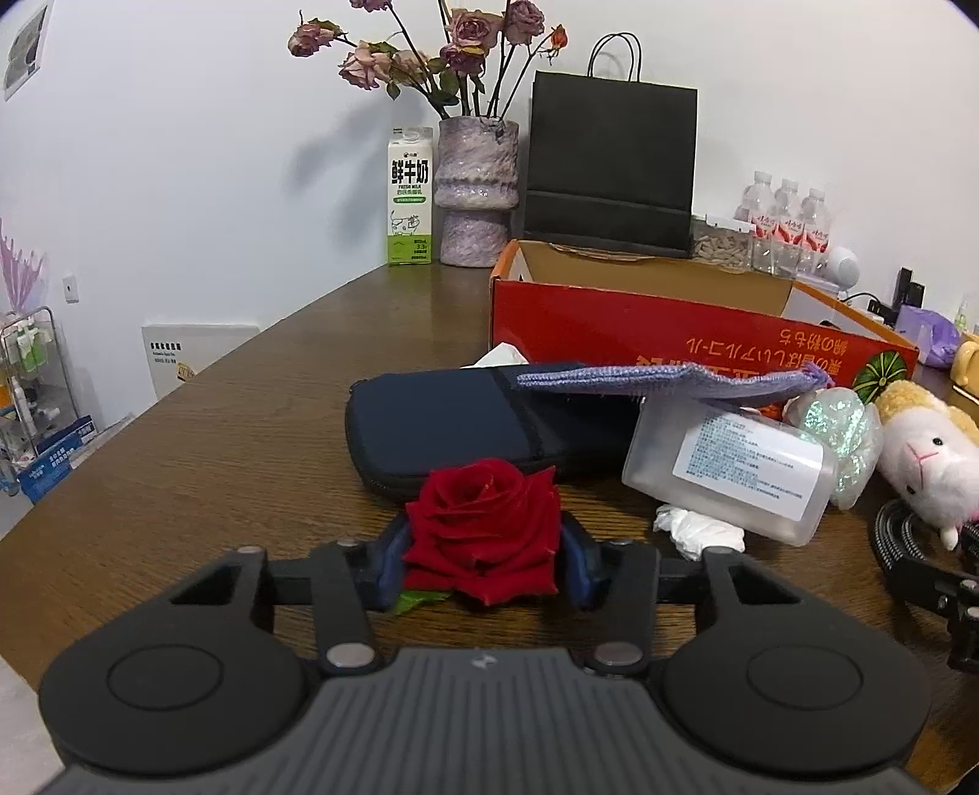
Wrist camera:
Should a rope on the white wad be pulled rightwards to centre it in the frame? No
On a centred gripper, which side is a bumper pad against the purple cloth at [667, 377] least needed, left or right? Left
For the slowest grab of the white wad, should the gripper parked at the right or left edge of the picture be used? Left
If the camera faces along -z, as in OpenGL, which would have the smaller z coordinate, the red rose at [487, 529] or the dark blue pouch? The dark blue pouch
